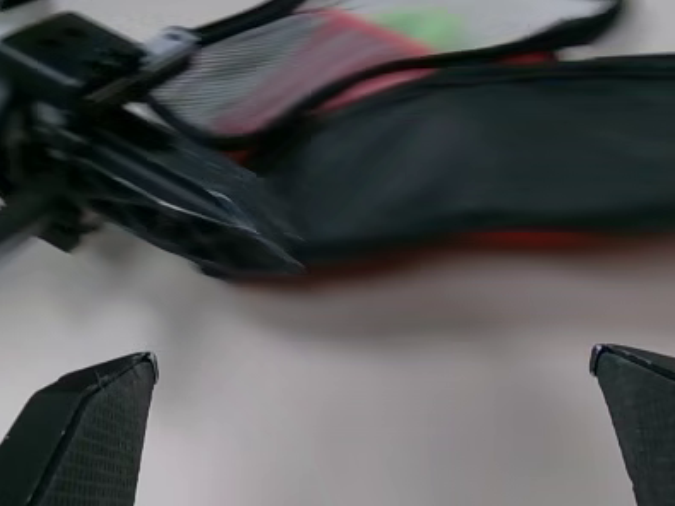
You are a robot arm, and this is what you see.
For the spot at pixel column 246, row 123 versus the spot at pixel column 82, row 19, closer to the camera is the spot at pixel column 82, row 19.
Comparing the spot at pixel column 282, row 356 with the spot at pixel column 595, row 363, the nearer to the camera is the spot at pixel column 595, row 363.
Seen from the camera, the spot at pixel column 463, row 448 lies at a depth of 19.0 cm.
